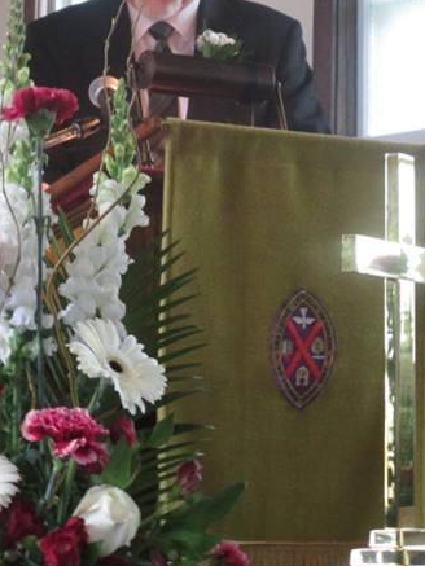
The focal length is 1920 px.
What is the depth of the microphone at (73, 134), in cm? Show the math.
Opposite edges: (44, 142), (102, 124)
Physical size across the view ~ 7.3 cm
Size in pixels = sqrt((102 - 44)**2 + (142 - 124)**2) = 61 px
Distance from the camera = focal length * physical size / size in pixels = 1920 * 7.3 / 61 = 229.8 cm
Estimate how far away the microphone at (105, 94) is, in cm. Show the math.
Opposite edges: (115, 76), (101, 114)
Physical size across the view ~ 6.2 cm
Size in pixels = sqrt((115 - 101)**2 + (114 - 76)**2) = 40 px
Distance from the camera = focal length * physical size / size in pixels = 1920 * 6.2 / 40 = 297.6 cm
